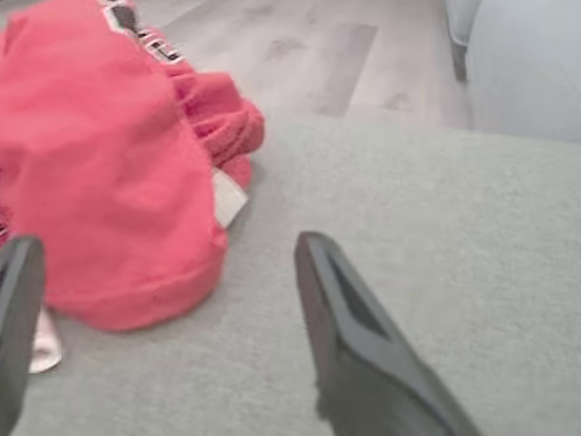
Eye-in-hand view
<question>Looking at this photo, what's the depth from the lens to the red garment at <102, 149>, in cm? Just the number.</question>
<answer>25.4</answer>
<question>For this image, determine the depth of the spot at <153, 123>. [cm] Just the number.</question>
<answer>27.6</answer>
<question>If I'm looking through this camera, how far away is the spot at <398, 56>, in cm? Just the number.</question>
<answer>206.7</answer>
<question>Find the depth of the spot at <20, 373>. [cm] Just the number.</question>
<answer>8.1</answer>
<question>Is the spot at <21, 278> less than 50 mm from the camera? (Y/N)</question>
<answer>N.</answer>
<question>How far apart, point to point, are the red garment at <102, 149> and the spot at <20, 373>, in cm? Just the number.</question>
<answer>18.4</answer>
